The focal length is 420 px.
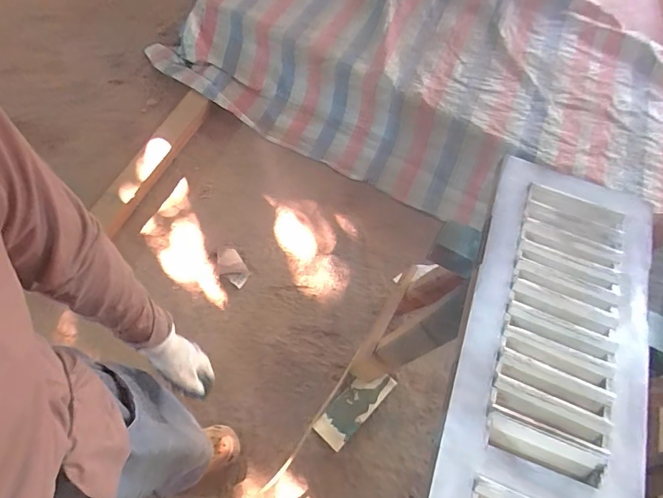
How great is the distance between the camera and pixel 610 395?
0.669 m

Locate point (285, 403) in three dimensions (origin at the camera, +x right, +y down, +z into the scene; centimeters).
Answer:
(-14.1, 46.7, 126.7)

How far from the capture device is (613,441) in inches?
25.19

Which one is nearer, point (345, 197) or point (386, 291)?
point (386, 291)

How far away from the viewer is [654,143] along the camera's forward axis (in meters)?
1.640

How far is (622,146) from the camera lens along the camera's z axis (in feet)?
5.329

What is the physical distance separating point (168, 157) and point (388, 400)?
121.0cm

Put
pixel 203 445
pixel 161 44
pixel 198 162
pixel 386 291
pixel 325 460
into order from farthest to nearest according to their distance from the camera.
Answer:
pixel 161 44 → pixel 198 162 → pixel 386 291 → pixel 325 460 → pixel 203 445

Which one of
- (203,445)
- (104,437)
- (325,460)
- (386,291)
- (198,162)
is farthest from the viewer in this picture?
(198,162)

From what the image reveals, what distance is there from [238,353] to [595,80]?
1.768 meters

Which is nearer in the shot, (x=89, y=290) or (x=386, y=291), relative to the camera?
(x=89, y=290)

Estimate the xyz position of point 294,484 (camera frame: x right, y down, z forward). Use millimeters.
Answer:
(-105, 660, 1178)

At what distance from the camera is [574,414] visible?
2.131ft

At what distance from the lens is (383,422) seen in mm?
1297

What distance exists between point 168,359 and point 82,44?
1971 mm

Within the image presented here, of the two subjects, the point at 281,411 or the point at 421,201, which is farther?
the point at 421,201

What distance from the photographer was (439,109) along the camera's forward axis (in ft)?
5.362

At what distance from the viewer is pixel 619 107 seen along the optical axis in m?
1.716

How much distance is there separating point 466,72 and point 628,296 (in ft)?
4.009

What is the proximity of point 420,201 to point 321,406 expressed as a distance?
0.957m

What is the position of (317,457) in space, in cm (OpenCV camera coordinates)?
(-4.4, 60.6, 122.7)

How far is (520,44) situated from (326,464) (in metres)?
1.779

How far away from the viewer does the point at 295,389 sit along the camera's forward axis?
1.294 m
